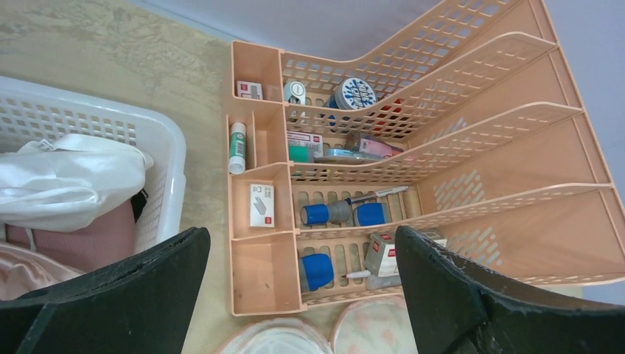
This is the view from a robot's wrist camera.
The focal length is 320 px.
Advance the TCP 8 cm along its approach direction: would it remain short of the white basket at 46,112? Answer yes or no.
yes
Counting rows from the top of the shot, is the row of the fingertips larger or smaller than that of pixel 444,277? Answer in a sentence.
The row number is smaller for the fingertips.
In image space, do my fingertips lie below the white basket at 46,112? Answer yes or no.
Yes.
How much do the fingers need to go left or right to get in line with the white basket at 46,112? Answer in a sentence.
The TCP must translate sideways to align with the white basket at 46,112, by 24.3 cm left.
